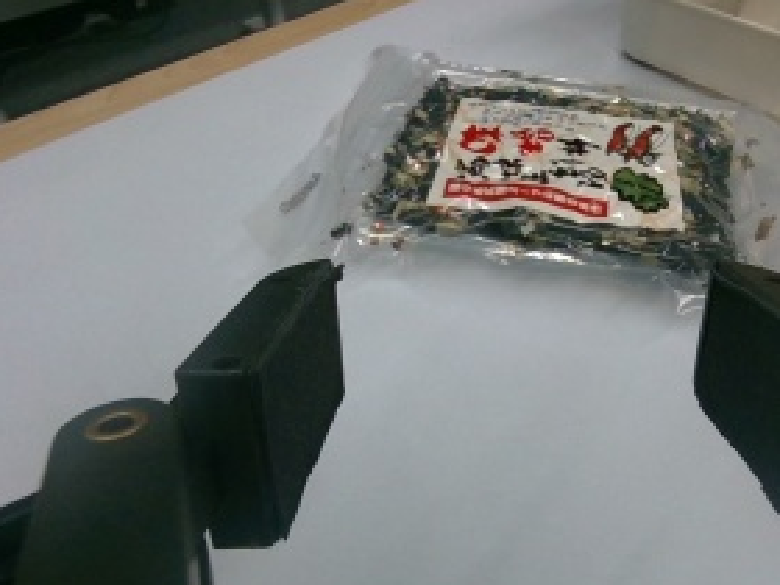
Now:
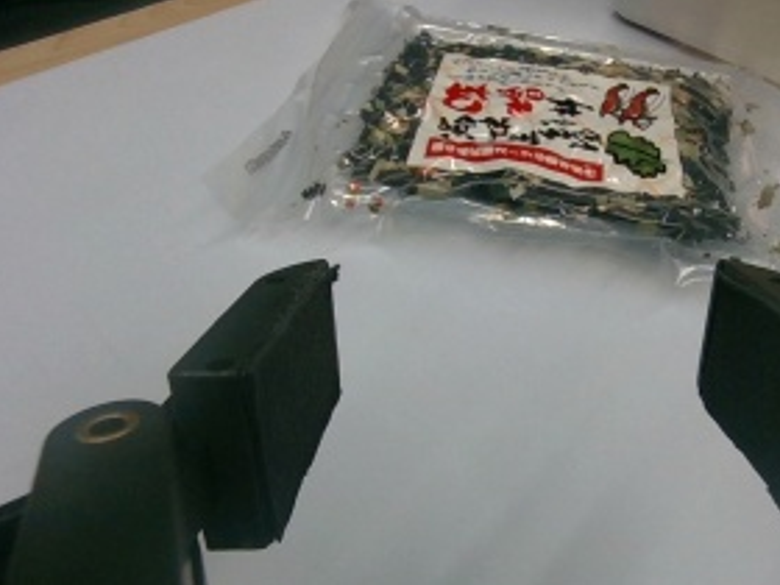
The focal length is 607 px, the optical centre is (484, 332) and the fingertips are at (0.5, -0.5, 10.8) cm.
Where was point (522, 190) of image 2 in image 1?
[532, 227]
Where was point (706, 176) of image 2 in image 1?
[706, 210]
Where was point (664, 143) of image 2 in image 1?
[667, 179]
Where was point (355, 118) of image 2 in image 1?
[378, 161]
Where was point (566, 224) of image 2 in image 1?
[574, 257]
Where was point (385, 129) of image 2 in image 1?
[407, 171]
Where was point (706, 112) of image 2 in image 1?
[708, 148]
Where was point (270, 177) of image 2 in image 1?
[302, 217]
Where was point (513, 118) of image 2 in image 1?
[525, 158]
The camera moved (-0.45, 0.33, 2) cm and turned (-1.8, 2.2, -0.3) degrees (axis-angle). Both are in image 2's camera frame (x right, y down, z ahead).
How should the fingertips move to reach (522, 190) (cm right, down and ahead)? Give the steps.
Match in image 1: (532, 227)
Lens distortion: small
With the camera's turn undone = (532, 227) rotated by (1.8, -2.2, 0.3) degrees = (509, 208)
Parallax in y = 208 - 190 = 18 px
Pixels from centre = 208 - 332 = -124 px
Depth = (focal length * move down - pixels from centre * move ahead) / parallax = (607 * 0.33 - (-124) * 2) / 18 = (200.31 - (-248)) / 18 = 448.31 / 18 = 24.9 cm
Right of the camera = (x - centre x) * depth / focal length = (522 - 484) * 24.9 / 607 = 1.6 cm
Down from the camera = (y - centre y) * depth / focal length = (190 - 332) * 24.9 / 607 = -5.8 cm
From the fingertips = (right, down, depth) - fingertips = (1.6, -5.8, 24.9) - (0.5, -0.5, 10.8) = (1.1, -5.3, 14.1) cm
Between the fingers? no
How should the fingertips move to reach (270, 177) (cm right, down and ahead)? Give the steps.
Match in image 1: (302, 217)
Lens distortion: small, but the point shifts too little to triangulate reliably
Depth by eye ≈ 26.6 cm
Right of the camera = (x - centre x) * depth / focal length = (270 - 484) * 26.6 / 607 = -9.4 cm
Down from the camera = (y - centre y) * depth / focal length = (177 - 332) * 26.6 / 607 = -6.8 cm
From the fingertips = (right, down, depth) - fingertips = (-9.4, -6.8, 26.6) - (0.5, -0.5, 10.8) = (-9.9, -6.3, 15.8) cm
Between the fingers? no
